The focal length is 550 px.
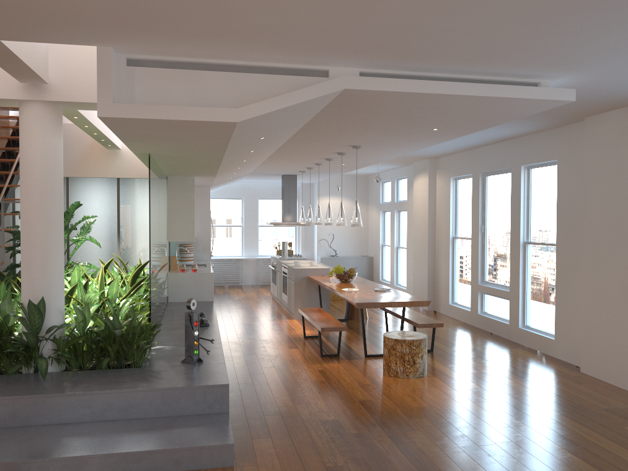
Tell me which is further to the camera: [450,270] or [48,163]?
[450,270]

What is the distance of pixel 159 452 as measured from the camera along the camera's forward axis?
11.5 feet

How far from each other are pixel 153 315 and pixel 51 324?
1.28 meters

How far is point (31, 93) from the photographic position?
4407 mm

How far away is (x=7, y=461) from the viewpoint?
333 cm

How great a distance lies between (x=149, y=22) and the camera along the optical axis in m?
3.03

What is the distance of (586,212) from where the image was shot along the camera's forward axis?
5.79 metres

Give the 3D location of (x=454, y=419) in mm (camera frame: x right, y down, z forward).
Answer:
(1142, 1497, 4463)

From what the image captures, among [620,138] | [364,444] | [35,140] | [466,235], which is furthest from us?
[466,235]

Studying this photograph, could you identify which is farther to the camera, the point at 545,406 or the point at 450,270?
the point at 450,270

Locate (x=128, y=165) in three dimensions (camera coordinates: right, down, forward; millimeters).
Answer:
(-2928, -1098, 8656)

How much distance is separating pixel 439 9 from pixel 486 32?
1.61 feet

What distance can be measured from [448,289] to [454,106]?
541cm

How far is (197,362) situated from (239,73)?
8.20 ft

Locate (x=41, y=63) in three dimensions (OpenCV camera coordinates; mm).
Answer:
(-2095, -1324, 4234)

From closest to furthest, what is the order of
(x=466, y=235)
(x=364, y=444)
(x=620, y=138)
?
(x=364, y=444)
(x=620, y=138)
(x=466, y=235)

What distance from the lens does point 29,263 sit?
4.47 meters

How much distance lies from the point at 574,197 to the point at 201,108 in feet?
14.7

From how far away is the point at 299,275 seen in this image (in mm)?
8911

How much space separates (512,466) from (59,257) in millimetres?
3806

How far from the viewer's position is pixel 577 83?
4.37 meters

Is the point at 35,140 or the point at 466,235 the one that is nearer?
the point at 35,140

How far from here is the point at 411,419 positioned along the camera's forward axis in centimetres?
446
